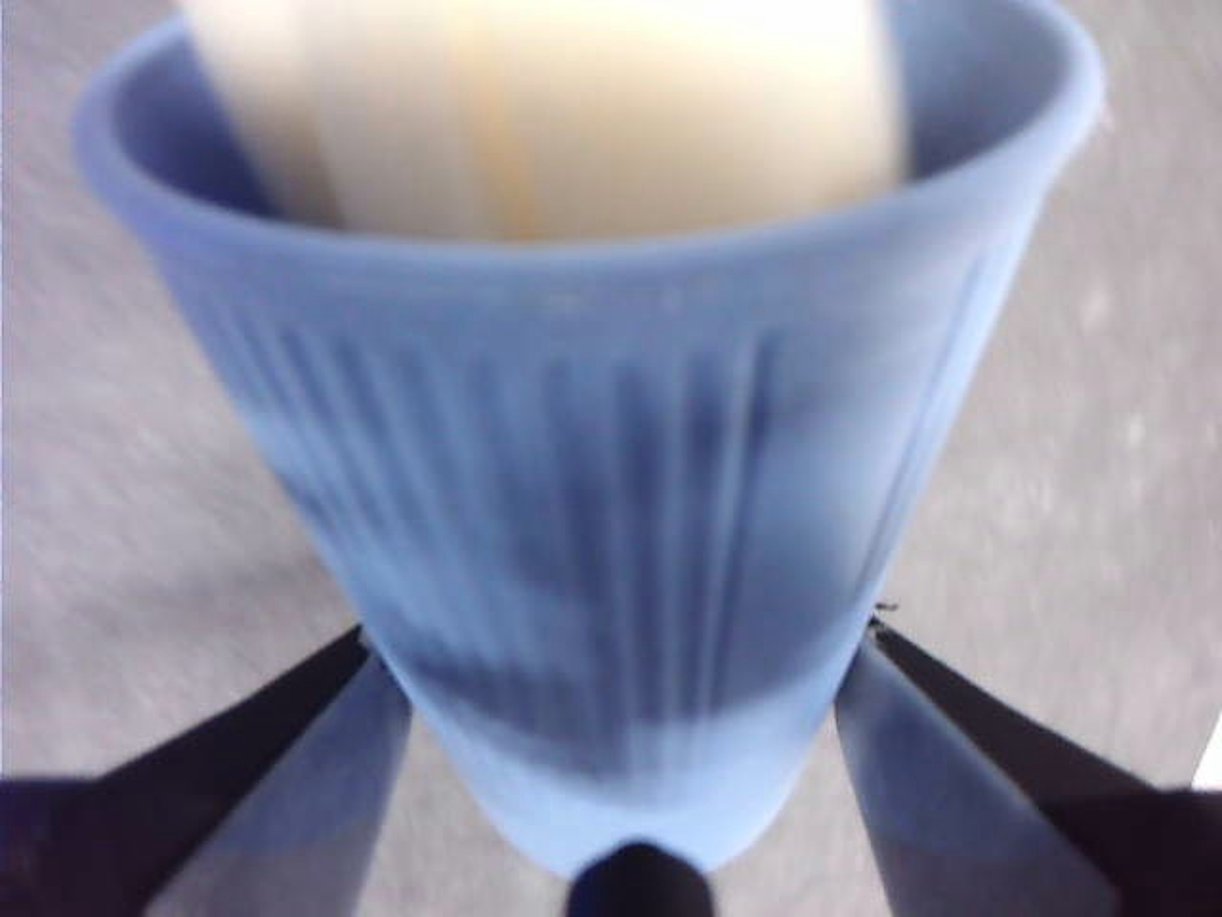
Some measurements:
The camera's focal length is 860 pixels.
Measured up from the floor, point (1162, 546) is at 0.00 m.
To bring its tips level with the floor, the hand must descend 0.09 m.
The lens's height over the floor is 0.18 m.
